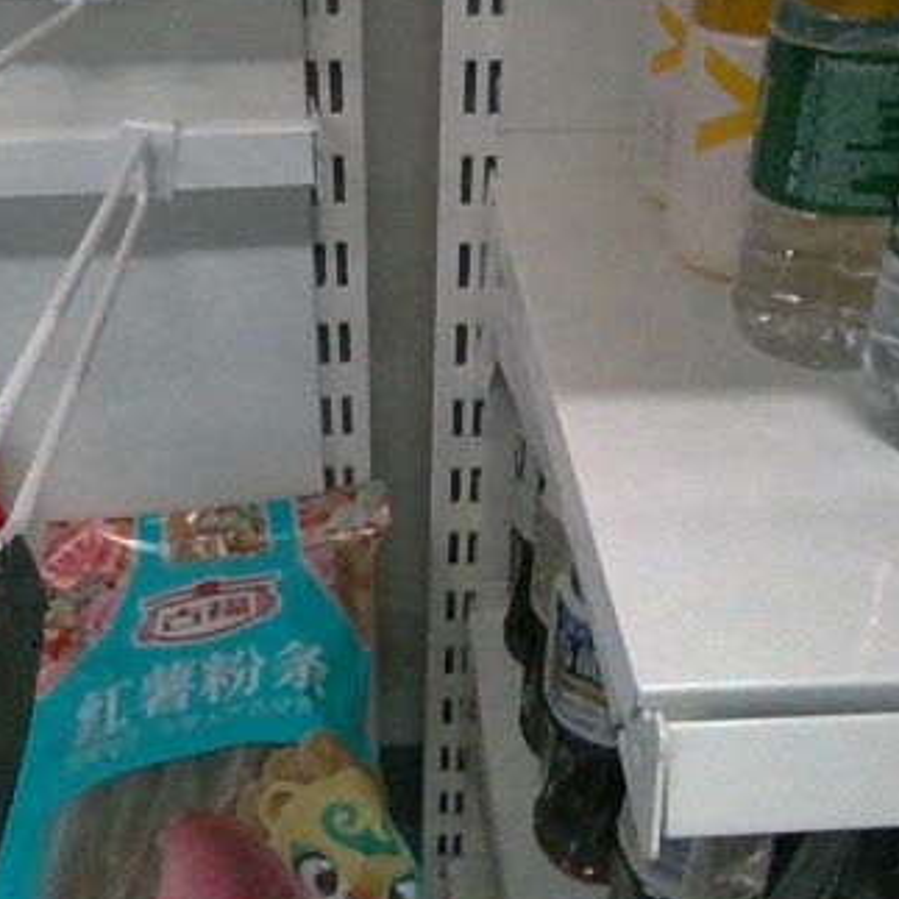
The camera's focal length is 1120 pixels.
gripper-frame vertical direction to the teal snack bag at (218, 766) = down
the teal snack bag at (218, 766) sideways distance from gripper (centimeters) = 8 to the left
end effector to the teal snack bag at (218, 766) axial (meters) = 0.25
